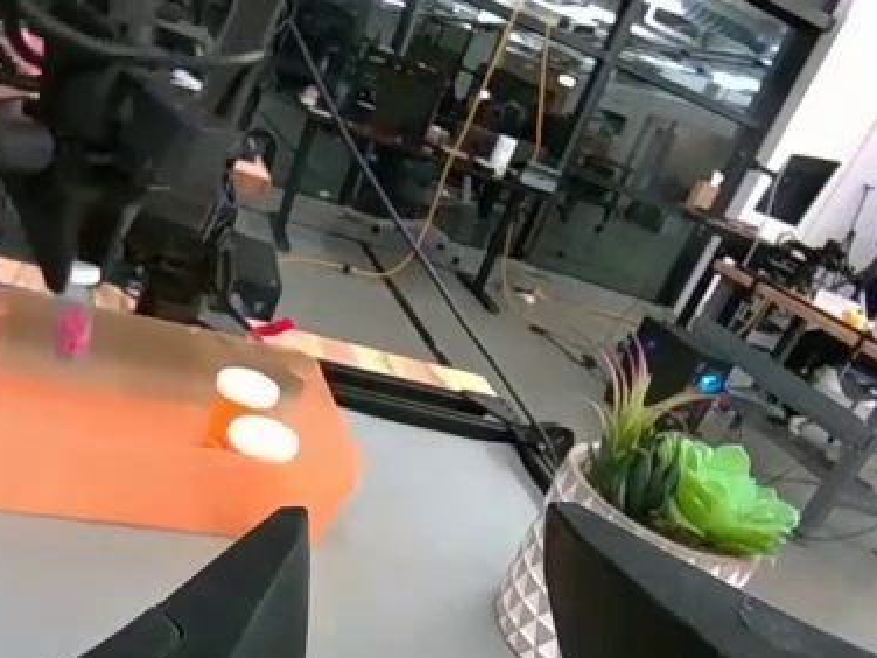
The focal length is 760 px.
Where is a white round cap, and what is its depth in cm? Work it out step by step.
Location: (260, 435)
Edge pixels: (229, 427), (297, 450)
Size in the image = √((297 - 229)² + (450 - 427)²) = 72 px
True size ≈ 4.6 cm
Distance from the camera = focal length × true size / size in the image = 760 × 4.6 / 72 = 48.6 cm
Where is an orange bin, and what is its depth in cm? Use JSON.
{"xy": [73, 432], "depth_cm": 42.4}
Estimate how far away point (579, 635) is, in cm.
9.3
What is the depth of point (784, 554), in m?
2.75
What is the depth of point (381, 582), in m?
0.51
